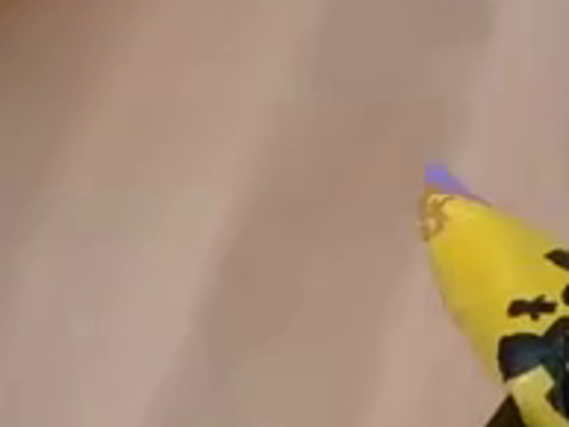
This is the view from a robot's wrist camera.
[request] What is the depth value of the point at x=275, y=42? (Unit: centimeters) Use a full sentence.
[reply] Along the camera's viewing axis, the point at x=275, y=42 is 27.3 centimetres out.
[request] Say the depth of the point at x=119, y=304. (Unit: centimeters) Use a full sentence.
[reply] The point at x=119, y=304 is at a depth of 25.7 centimetres.
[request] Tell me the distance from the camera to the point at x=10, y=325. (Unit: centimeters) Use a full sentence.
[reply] The point at x=10, y=325 appears at a camera distance of 26.1 centimetres.
